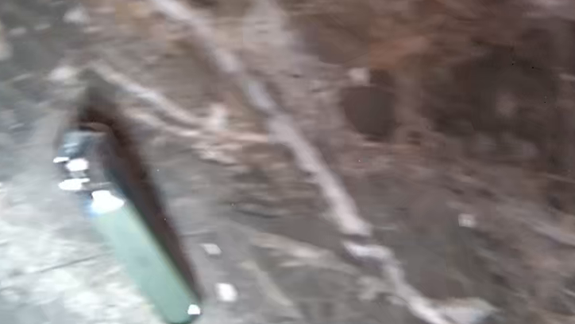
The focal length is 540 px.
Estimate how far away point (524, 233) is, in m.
0.143
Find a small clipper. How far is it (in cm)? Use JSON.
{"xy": [101, 176], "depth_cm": 13.4}
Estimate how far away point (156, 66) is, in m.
0.135
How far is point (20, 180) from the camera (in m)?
0.141
